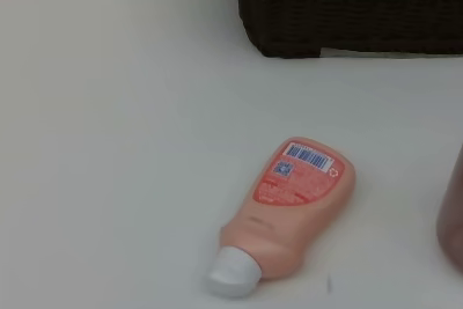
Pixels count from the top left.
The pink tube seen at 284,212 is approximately 1.9 in in width.
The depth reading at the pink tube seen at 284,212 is 16.3 in.
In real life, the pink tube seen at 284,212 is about 4.5 in long.
